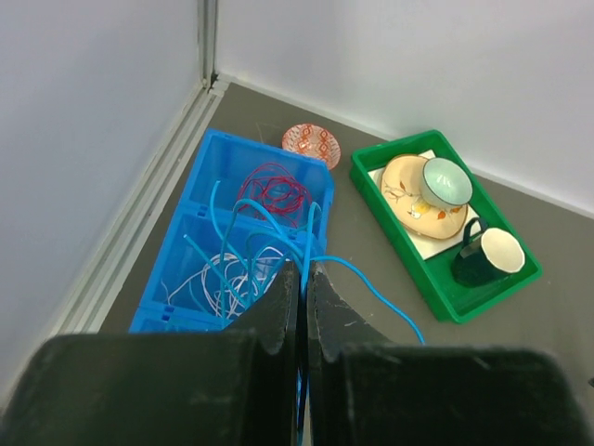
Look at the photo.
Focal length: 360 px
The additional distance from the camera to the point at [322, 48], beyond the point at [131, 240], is 11.5 cm.
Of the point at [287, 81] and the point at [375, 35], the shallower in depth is the point at [375, 35].
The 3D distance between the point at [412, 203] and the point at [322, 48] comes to 36.4 cm.
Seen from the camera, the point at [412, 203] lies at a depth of 74.1 cm.
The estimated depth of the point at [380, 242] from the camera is 70.7 cm.
